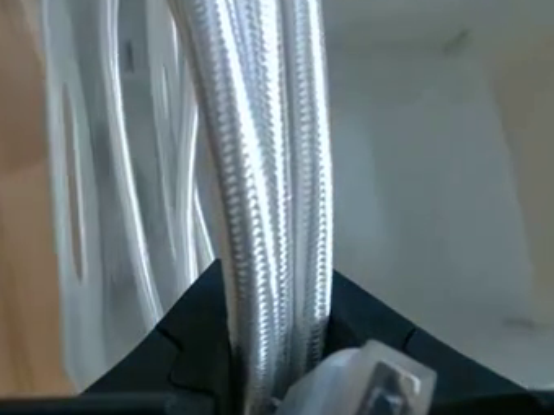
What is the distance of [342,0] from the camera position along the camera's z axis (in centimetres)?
22.4

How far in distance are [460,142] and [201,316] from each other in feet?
0.637

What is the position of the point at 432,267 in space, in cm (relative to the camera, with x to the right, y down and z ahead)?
(6.4, 2.5, 22.9)

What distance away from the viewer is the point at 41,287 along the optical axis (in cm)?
19.2

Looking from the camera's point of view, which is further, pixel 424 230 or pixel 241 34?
pixel 424 230

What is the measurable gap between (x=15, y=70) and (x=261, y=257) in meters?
0.178

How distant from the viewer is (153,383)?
60mm

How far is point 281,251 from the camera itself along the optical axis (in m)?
0.076

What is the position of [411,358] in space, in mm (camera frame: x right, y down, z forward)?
(17, 19, 68)

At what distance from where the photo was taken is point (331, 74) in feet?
0.767

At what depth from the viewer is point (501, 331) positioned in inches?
9.08

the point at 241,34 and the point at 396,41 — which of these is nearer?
the point at 241,34

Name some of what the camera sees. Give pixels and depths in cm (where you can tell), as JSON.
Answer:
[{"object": "white cable", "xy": [255, 126]}, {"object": "white bin", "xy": [509, 191], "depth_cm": 24.5}]

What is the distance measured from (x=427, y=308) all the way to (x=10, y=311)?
164 millimetres

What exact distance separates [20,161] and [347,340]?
0.552ft

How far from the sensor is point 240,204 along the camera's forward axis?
71 mm

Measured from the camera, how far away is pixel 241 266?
7.3 centimetres

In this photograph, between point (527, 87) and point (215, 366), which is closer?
point (215, 366)
